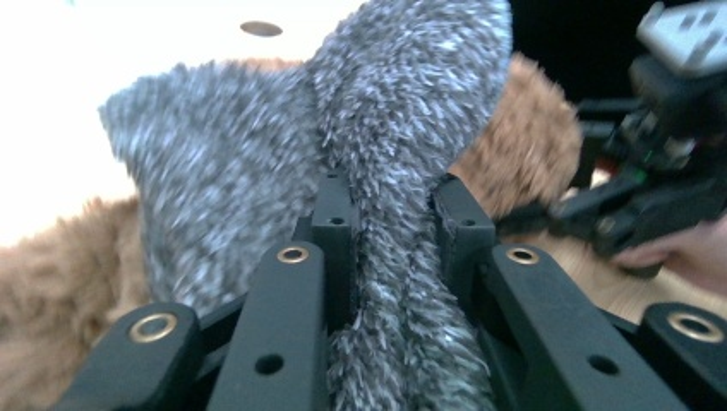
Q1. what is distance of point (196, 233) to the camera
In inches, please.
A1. About 4.2 in.

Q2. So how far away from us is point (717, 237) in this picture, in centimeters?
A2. Maybe 19.6 cm.

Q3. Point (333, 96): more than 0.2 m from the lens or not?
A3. No

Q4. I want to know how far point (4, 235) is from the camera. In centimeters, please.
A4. That's 20.0 cm.

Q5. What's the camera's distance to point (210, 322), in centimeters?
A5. I'd say 6.9 cm.

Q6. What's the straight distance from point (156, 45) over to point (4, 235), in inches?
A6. Around 9.1 in.

